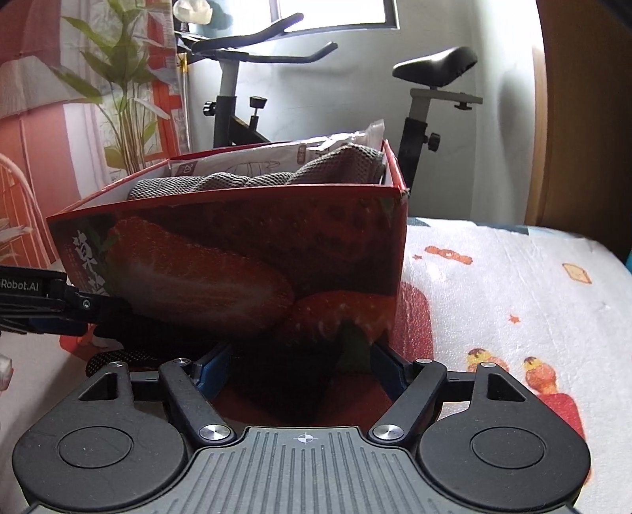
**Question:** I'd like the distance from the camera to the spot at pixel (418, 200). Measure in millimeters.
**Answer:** 1045 mm

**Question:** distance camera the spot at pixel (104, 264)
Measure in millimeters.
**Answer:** 197 mm

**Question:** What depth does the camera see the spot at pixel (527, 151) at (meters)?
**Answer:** 0.441 m

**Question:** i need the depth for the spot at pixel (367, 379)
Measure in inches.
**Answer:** 7.4 in

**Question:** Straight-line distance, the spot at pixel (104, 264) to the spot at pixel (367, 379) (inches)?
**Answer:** 8.6 in

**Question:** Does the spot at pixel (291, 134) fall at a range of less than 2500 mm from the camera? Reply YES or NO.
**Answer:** YES

